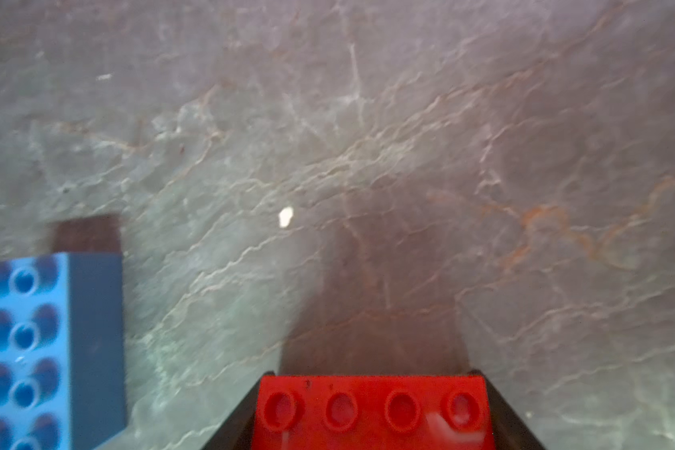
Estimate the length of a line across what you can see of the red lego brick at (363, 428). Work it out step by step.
Real size ≈ 6.1 cm
Opposite edges: (254, 428), (491, 428)
Size in the image = 491 - 254 = 237 px
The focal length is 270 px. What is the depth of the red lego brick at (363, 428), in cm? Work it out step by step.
Depth = focal length * real size / size in the image = 270 * 6.1 / 237 = 6.9 cm
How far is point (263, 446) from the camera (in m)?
0.068
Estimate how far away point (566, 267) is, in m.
0.099
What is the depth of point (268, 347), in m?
0.102
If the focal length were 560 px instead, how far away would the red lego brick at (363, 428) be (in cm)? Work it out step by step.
Depth = focal length * real size / size in the image = 560 * 6.1 / 237 = 14.4 cm
